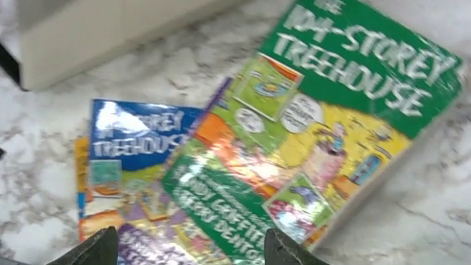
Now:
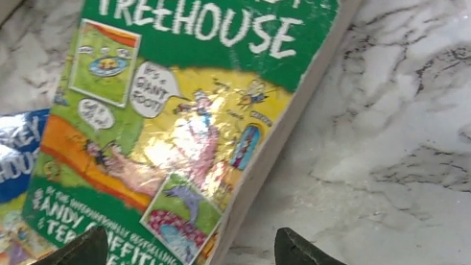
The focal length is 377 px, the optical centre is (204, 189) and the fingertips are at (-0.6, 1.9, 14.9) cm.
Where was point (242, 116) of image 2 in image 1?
[367, 147]
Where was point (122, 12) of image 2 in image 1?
[292, 55]
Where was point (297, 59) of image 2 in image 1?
[421, 118]
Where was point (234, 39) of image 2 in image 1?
[375, 94]
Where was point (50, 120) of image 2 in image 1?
[209, 117]
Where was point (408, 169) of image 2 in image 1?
out of view
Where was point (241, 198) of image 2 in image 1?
[351, 205]
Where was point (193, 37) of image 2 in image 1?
[344, 86]
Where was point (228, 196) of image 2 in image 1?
[343, 201]
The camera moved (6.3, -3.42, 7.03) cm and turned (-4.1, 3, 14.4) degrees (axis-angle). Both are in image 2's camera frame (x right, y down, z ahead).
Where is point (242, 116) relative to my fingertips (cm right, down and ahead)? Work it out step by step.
Match in image 1: (367, 147)
Lens distortion: small
Corrected for the turn = (367, 147) rotated by (4.1, -3, -14.4) degrees = (328, 84)
Parallax in x = 328 - 242 = 86 px
Pixels from centre = 328 - 204 = 124 px
Depth = (focal length * move right - pixels from centre * move ahead) / parallax = (377 * 6.3 - 124 * 7.03) / 86 = (2375.1 - 871.72) / 86 = 1503.38 / 86 = 17.5 cm
Right of the camera = (x - centre x) * depth / focal length = (242 - 204) * 17.5 / 377 = 1.8 cm
Down from the camera = (y - centre y) * depth / focal length = (116 - 189) * 17.5 / 377 = -3.4 cm
From the fingertips = (right, down, depth) - fingertips = (1.8, -3.4, 17.5) - (-0.6, 1.9, 14.9) = (2.4, -5.3, 2.6) cm
Would the fingertips close on that exact spot? no
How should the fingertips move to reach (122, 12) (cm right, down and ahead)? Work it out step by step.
Match in image 1: (292, 55)
Lens distortion: small
Corrected for the turn = (292, 55) rotated by (4.1, -3, -14.4) degrees = (234, 9)
Parallax in x = 234 - 122 = 112 px
Pixels from centre = 234 - 204 = 30 px
Depth = (focal length * move right - pixels from centre * move ahead) / parallax = (377 * 6.3 - 30 * 7.03) / 112 = (2375.1 - 210.9) / 112 = 2164.2 / 112 = 19.3 cm
Right of the camera = (x - centre x) * depth / focal length = (122 - 204) * 19.3 / 377 = -4.2 cm
Down from the camera = (y - centre y) * depth / focal length = (12 - 189) * 19.3 / 377 = -9.1 cm
From the fingertips = (right, down, depth) - fingertips = (-4.2, -9.1, 19.3) - (-0.6, 1.9, 14.9) = (-3.6, -11.0, 4.4) cm
Would the fingertips close on that exact spot? no
